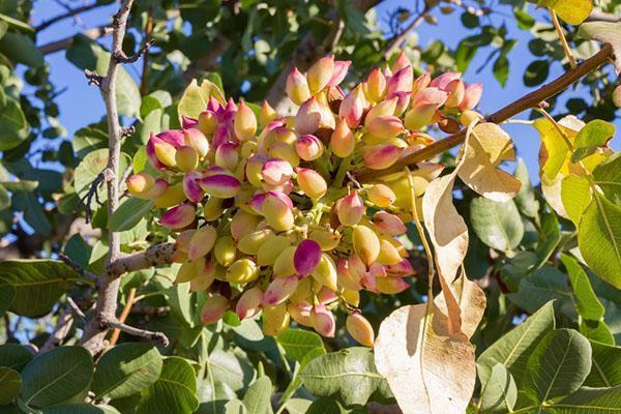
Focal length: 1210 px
<question>Depth reading at the unripe pistachio @ 353,107 in metres? Return JSON.</question>
<answer>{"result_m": 0.651}</answer>
<question>How far is the green leaf @ 346,376 from me, looking through this camera in metres? Return JSON.</question>
<answer>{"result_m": 0.748}</answer>
<question>Depth reading at the pistachio cluster in metres? Return JSON.</question>
<answer>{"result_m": 0.667}</answer>
<question>Compute the depth of the yellowing leaf @ 488,163 in camera coordinates. Answer in metres. Return JSON.</question>
<answer>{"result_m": 0.630}</answer>
<question>Could you estimate how far the pistachio tree branch @ 497,116 is from the camera in metres? Return JSON.</question>
<answer>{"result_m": 0.629}</answer>
